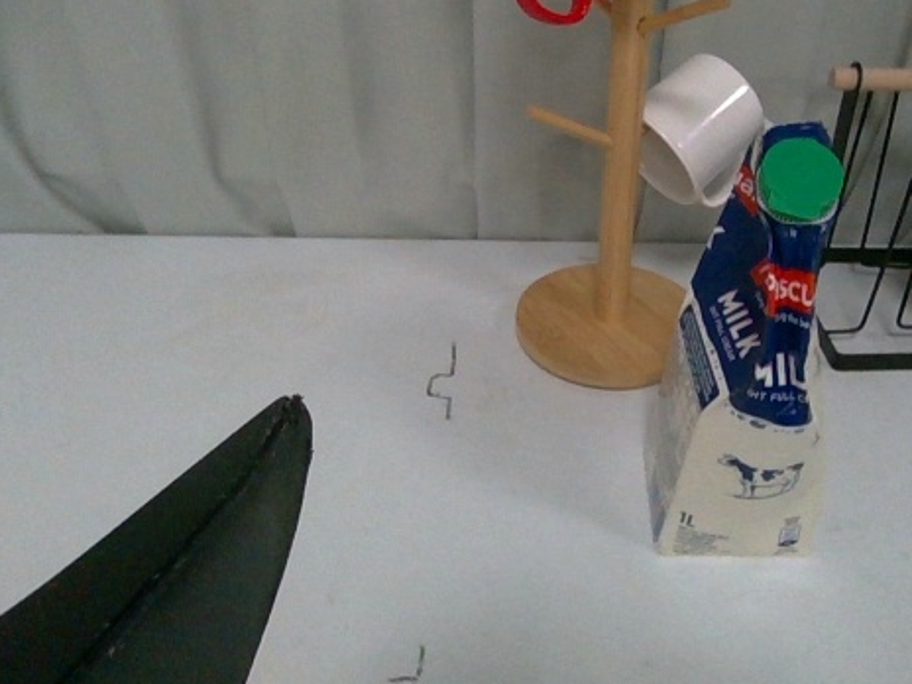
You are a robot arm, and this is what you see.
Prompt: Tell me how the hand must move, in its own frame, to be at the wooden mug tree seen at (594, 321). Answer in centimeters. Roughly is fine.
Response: Right by 2 cm / down by 24 cm / forward by 34 cm

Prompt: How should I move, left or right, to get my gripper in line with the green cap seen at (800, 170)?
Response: Right

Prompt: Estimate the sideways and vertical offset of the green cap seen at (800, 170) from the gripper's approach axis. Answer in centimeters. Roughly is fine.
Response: Right by 9 cm / down by 5 cm

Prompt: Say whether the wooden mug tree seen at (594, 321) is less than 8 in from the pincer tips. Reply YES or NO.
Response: NO

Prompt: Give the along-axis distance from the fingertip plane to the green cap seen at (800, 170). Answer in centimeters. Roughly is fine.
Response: Around 19 cm

